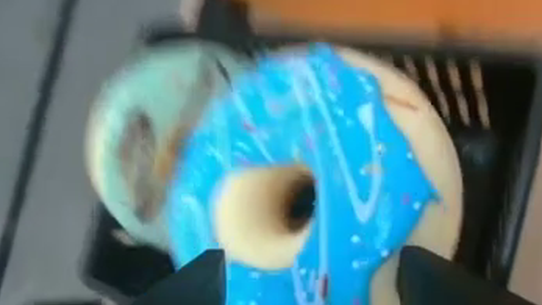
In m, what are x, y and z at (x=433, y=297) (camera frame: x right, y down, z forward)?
(0.028, 0.025, 0.087)

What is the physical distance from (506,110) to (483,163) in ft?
0.080

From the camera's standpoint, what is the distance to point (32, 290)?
5.268 ft

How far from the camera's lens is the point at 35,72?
178.6 centimetres

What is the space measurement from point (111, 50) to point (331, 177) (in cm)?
160.3

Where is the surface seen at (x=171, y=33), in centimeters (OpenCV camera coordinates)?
(-4.0, -4.8, 20.6)

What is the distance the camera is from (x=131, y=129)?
18.1 centimetres

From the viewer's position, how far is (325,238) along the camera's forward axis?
0.403ft

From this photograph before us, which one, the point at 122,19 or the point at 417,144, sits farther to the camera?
the point at 122,19

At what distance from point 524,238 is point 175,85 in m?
0.135

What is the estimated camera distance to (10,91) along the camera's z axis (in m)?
1.844

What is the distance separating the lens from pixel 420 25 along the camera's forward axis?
0.685 feet

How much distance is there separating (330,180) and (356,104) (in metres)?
0.020

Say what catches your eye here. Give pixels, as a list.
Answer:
- doughnut (300, 211)

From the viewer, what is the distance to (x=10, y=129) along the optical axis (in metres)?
1.806

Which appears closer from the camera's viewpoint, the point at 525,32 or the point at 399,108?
the point at 399,108

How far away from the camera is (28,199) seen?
1691 mm

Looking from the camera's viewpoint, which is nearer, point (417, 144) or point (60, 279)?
point (417, 144)
